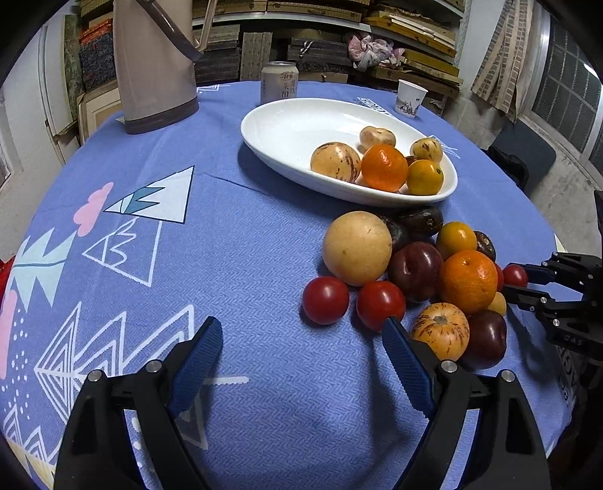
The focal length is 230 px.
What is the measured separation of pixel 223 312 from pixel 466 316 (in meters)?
0.16

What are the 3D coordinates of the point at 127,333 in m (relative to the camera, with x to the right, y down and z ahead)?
(-0.113, 0.050, 0.113)

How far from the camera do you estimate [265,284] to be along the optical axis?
148 millimetres

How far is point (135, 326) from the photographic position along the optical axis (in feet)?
0.38

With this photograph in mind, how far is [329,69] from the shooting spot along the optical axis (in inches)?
40.31

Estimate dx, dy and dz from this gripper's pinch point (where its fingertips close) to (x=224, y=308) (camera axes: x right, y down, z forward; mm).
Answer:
(-47, -3, 4)

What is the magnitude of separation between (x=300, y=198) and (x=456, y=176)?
177 millimetres

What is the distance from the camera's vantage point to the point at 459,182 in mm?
270

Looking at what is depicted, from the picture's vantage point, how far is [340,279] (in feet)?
0.46

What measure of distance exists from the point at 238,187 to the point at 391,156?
0.14m

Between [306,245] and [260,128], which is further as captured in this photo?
[260,128]

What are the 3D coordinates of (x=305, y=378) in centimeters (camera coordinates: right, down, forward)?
(0.1, 6.7, 11.4)

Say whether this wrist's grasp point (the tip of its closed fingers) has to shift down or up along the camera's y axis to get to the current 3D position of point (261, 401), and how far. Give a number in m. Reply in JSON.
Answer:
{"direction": "down", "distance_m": 0.042}

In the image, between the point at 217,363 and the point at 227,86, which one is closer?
the point at 217,363

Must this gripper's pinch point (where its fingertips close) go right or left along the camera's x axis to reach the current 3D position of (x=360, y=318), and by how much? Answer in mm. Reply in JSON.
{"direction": "right", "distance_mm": 33}

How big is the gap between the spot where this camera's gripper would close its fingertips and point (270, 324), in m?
0.02

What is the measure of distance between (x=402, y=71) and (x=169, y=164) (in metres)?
1.47

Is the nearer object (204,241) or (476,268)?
(476,268)

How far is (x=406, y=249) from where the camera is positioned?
13.8cm

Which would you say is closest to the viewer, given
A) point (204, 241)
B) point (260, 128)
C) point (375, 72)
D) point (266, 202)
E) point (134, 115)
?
point (204, 241)

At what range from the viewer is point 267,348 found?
12.2 centimetres

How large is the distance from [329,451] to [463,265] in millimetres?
141

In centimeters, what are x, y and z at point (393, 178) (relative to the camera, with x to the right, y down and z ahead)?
(7.9, -6.8, 18.2)

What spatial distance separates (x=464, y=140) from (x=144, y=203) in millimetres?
628

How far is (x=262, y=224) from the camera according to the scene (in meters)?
0.18

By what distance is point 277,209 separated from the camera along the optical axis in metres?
0.19

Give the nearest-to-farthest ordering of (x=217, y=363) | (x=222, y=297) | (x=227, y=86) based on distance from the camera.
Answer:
(x=217, y=363), (x=222, y=297), (x=227, y=86)
